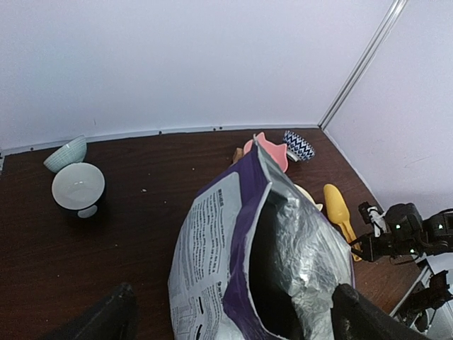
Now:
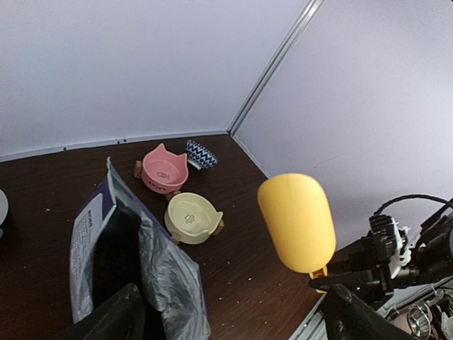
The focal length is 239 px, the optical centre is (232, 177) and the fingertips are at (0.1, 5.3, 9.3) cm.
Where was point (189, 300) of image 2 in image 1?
[332, 284]
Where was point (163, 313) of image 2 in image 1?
[293, 298]
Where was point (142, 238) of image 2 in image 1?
[283, 219]
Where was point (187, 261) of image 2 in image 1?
[340, 243]
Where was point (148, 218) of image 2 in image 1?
[296, 199]
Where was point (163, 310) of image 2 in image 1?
[294, 295]
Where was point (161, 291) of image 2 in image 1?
[300, 275]
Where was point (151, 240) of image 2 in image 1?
[295, 221]
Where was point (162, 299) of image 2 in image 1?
[298, 283]
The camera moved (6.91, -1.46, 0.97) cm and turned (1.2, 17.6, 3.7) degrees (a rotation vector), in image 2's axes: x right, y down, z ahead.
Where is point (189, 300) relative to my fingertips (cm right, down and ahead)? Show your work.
In image 1: (332, 284)
Lens distortion: too large to triangulate
Estimated depth ≈ 17.7 cm
Right of the camera ≈ -3.6 cm
Down from the camera ≈ 10.2 cm
From the fingertips = (right, down, depth) − fingertips = (-3.6, 10.2, 17.7) − (0.1, 5.3, 9.3) = (-3.7, 4.9, 8.4) cm
Between the fingers? no
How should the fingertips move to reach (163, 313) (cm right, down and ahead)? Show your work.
In image 1: (293, 298)
Lens distortion: too large to triangulate
Estimated depth ≈ 19.3 cm
Right of the camera ≈ -6.5 cm
Down from the camera ≈ 12.8 cm
From the fingertips = (right, down, depth) − fingertips = (-6.5, 12.8, 19.3) − (0.1, 5.3, 9.3) = (-6.6, 7.5, 10.0) cm
Between the fingers? no
